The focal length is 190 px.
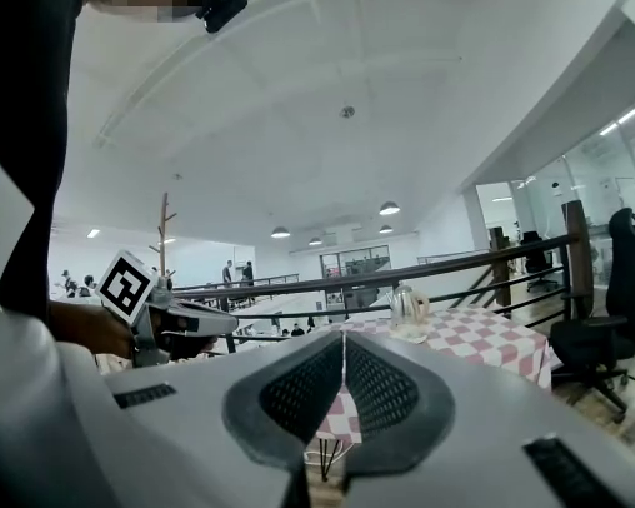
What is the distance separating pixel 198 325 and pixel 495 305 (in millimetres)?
3354

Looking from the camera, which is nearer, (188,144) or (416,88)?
(416,88)

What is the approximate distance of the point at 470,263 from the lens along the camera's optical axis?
0.973 metres

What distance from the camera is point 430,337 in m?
0.676

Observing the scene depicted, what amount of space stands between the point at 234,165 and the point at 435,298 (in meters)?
4.075

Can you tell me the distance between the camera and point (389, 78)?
1.877 m

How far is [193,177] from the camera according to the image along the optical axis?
137.22 inches

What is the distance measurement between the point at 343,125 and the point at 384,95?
0.866m

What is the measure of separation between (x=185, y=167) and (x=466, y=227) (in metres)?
5.680

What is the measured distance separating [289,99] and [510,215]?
15.626ft

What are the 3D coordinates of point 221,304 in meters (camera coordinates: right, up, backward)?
(-0.840, -0.443, -1.584)

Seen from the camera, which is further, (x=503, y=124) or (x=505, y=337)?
(x=503, y=124)

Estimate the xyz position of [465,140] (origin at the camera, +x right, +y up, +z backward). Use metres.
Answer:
(2.084, 1.633, -1.925)

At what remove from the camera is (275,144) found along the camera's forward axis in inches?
124.41

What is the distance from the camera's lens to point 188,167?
320.3 cm

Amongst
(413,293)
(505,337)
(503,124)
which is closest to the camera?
(505,337)

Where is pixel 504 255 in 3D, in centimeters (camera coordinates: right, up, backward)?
(121.9, -3.2, -88.6)

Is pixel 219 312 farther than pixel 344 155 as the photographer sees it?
No

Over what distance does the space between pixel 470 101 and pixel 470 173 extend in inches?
41.67

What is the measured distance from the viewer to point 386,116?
2.613 meters

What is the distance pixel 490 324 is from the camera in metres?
0.585

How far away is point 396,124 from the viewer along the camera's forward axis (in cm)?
277.0

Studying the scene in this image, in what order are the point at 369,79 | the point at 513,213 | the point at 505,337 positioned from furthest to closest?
the point at 513,213, the point at 369,79, the point at 505,337
